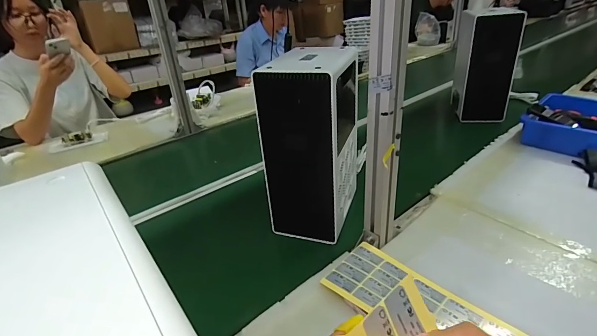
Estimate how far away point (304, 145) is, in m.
0.603
